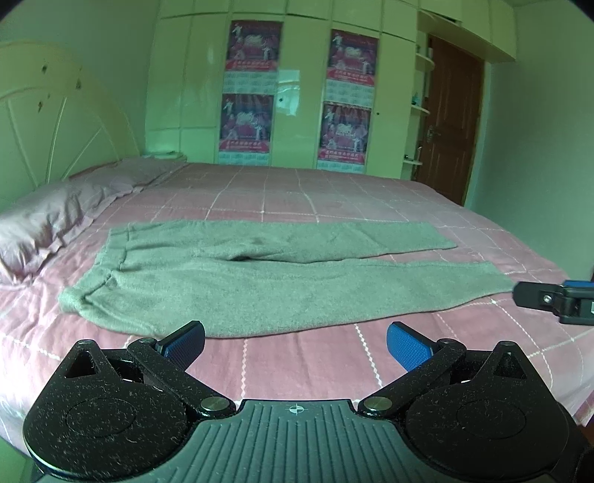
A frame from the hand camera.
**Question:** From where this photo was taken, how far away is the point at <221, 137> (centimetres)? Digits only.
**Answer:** 189.2

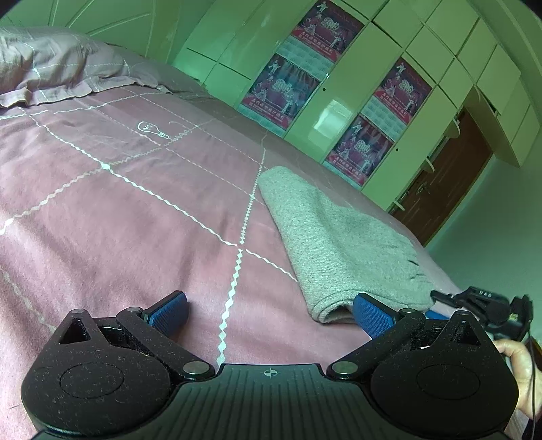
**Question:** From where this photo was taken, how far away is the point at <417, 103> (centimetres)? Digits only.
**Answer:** 160.0

